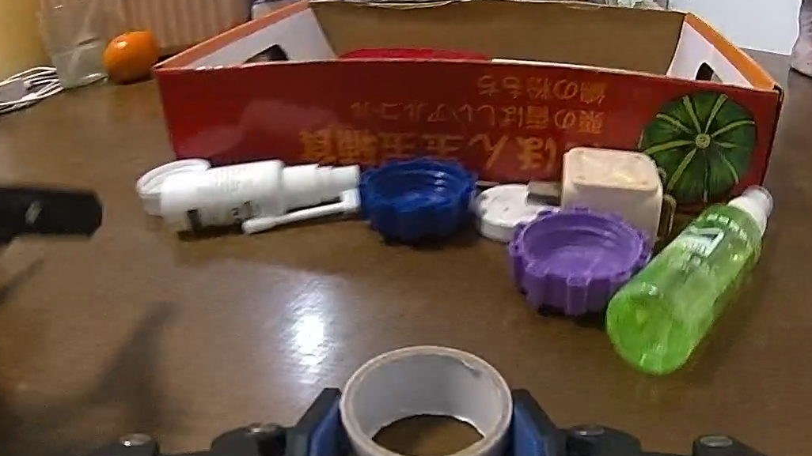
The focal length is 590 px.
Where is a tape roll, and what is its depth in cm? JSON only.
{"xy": [413, 380], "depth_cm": 14.7}
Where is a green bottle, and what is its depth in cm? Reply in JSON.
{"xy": [663, 313], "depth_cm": 17.2}
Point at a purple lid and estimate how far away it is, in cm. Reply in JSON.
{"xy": [575, 255], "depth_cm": 21.5}
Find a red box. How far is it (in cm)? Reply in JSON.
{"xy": [567, 77], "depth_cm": 25.0}
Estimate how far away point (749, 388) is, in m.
0.174
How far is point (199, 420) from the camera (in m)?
0.173
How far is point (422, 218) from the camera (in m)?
0.246
